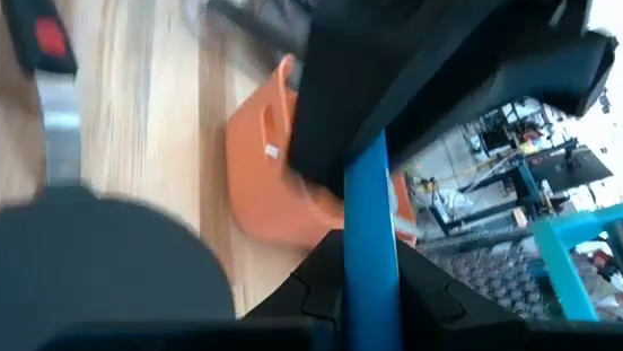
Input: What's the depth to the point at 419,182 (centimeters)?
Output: approx. 368.8 centimeters
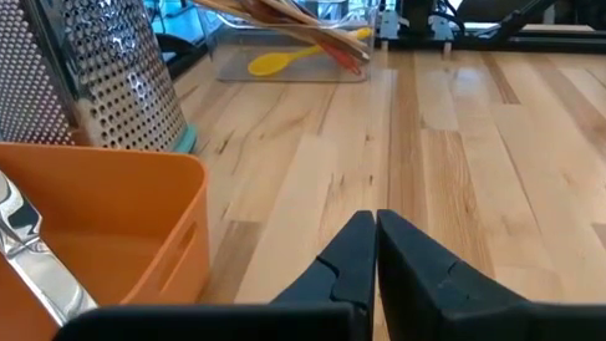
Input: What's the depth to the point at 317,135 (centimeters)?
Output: approx. 45.3 centimeters
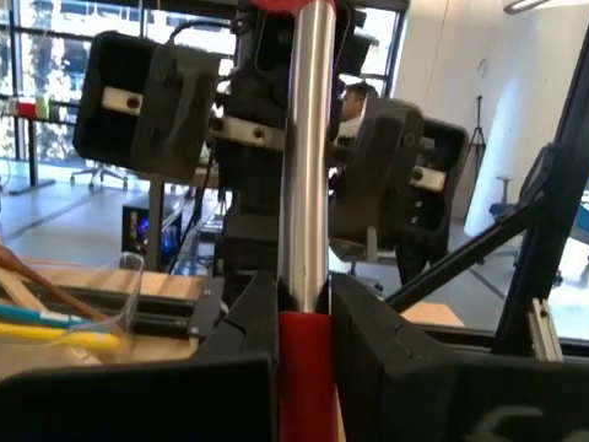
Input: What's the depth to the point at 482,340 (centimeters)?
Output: approx. 56.1 centimeters
